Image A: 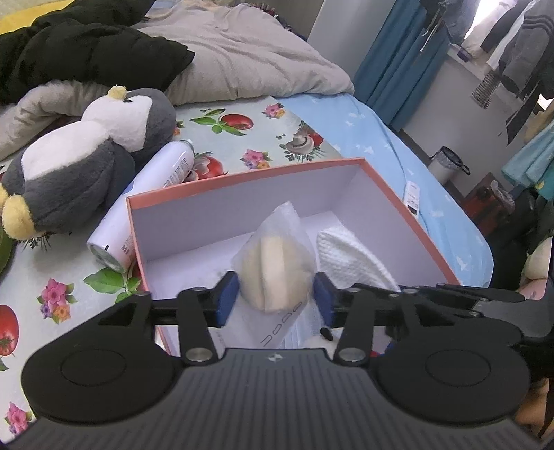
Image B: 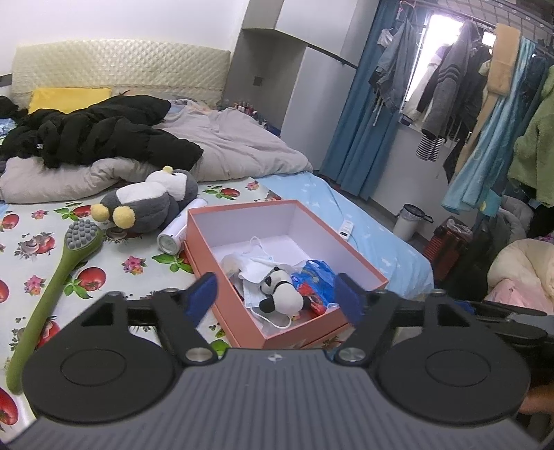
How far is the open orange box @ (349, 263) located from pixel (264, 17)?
about 192.7cm
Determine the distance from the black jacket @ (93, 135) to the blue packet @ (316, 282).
about 79.4cm
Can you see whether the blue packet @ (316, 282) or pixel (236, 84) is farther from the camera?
pixel (236, 84)
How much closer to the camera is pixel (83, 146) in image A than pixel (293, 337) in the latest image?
12.0cm
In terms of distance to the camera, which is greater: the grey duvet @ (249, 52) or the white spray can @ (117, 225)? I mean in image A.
the grey duvet
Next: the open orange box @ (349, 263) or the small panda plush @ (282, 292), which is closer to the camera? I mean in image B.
the small panda plush
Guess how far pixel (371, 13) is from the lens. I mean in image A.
about 145.9cm
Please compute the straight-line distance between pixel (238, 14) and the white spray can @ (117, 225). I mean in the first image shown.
about 98.3cm
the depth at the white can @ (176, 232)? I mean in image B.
about 56.1cm
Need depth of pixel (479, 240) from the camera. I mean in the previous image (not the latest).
about 55.0cm
